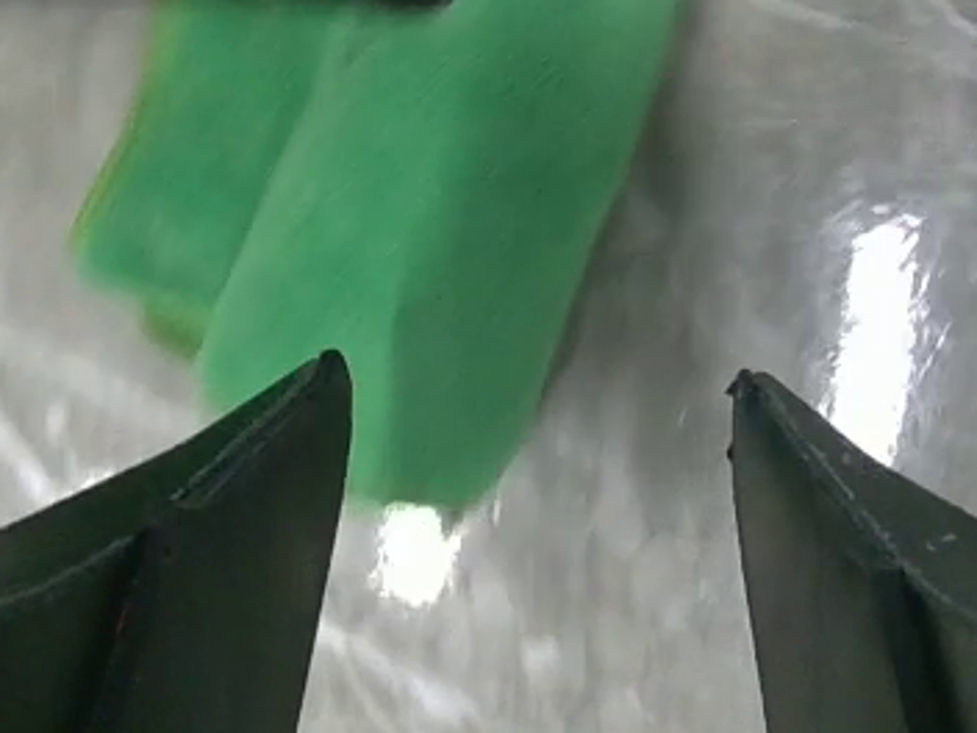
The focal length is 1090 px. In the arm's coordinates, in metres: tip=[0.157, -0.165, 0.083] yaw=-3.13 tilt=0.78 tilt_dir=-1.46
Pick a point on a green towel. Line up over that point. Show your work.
Green towel: at (367, 184)
Where the gripper would land: (595, 309)
Gap right in the image ≈ -0.034 m
Gap up in the image ≈ 0.027 m
Image right, in the arm's axes = (cos(yaw), sin(yaw)) = (cos(-3.13), sin(-3.13)) = (-1.000, -0.012)
Image up, in the arm's axes = (-sin(yaw), cos(yaw)) = (0.012, -1.000)
Move = gap right × image right + gap up × image up = -0.034 × (-1.000, -0.012) + 0.027 × (0.012, -1.000) = (0.034, -0.027) m
Goal = tip + move = (0.157, -0.165) + (0.034, -0.027) = (0.191, -0.192) m
Distance to move = √(0.034² + (-0.027)²) = 0.043 m
Lined up before the move (within 0.02 m)? 0.043 ≥ 0.02, so no
